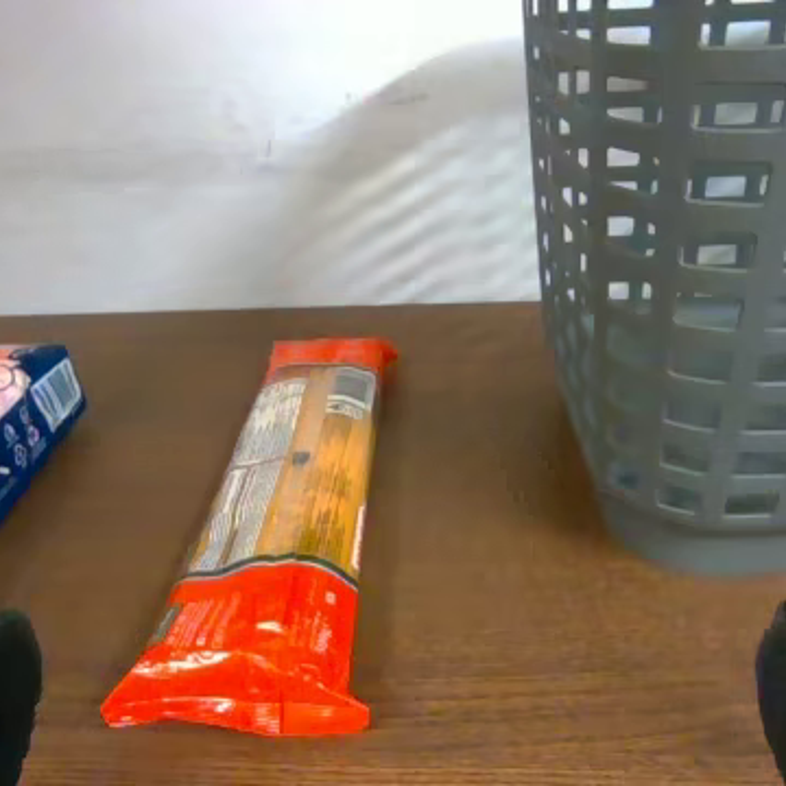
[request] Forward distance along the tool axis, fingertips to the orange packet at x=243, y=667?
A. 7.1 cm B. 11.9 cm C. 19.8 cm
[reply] B
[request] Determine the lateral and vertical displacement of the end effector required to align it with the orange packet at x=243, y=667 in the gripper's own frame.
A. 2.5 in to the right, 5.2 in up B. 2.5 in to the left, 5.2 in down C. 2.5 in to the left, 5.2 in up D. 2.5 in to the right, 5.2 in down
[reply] B
